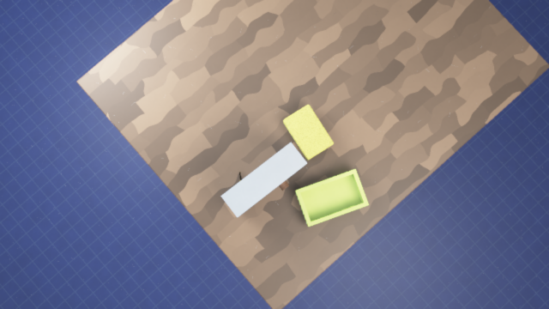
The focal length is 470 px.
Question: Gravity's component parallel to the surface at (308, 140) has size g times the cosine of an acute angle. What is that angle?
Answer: 90 degrees

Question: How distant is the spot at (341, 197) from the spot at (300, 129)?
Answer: 19.1 cm

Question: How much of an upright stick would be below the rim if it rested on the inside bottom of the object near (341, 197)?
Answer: 2.6 cm

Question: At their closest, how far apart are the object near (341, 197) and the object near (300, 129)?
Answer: 5.8 cm

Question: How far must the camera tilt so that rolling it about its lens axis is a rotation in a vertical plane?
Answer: 86 degrees

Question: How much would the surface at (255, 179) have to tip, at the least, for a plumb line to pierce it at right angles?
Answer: 0 degrees

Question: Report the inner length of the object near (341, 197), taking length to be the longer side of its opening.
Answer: 13.2 cm

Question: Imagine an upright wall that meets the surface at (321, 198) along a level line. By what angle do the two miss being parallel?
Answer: 90 degrees

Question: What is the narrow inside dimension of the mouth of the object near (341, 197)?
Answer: 7.2 cm

